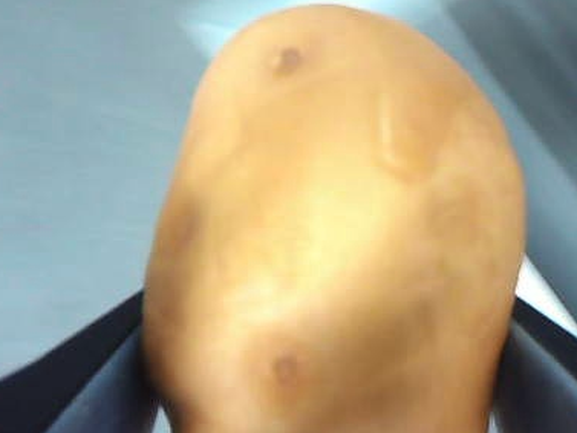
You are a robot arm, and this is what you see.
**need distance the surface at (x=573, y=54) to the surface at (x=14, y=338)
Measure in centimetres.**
25.9 cm

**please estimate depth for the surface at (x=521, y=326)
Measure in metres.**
0.110 m

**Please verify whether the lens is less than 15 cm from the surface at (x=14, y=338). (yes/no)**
no

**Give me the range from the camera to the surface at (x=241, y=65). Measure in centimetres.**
9.9 cm

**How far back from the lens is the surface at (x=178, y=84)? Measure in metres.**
0.280 m

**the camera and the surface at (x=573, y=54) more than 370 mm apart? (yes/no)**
no

